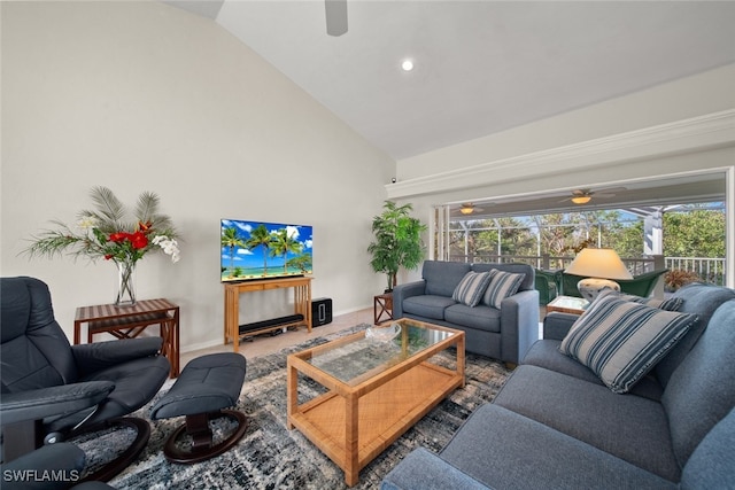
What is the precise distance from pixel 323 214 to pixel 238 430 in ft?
9.95

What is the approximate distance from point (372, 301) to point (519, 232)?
5510 mm

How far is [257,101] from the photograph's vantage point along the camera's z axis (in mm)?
3484

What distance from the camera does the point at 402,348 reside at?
2043mm

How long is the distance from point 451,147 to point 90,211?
4616mm

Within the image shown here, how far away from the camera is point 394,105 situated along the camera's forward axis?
12.8 feet

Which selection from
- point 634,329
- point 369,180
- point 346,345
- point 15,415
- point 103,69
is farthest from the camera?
point 369,180

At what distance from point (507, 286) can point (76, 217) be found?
13.3 ft

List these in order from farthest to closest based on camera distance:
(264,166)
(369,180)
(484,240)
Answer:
(484,240) > (369,180) > (264,166)

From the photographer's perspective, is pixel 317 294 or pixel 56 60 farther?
pixel 317 294

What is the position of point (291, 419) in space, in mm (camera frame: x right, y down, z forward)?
(-463, 1059, 1670)

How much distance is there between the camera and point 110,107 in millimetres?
2549

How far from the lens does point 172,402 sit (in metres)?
1.36

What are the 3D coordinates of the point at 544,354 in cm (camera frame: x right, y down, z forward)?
(110, 68, 171)

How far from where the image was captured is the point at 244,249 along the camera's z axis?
3271mm

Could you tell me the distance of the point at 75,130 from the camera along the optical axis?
2.40 m

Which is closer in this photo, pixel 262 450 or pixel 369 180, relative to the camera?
pixel 262 450

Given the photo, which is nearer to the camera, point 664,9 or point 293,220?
point 664,9

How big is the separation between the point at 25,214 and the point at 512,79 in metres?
4.75

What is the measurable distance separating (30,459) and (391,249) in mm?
4205

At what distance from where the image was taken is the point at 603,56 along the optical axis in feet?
8.61

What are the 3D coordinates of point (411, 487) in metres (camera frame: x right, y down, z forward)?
(0.11, 0.62, 0.71)

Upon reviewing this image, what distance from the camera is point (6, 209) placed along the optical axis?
2143 mm
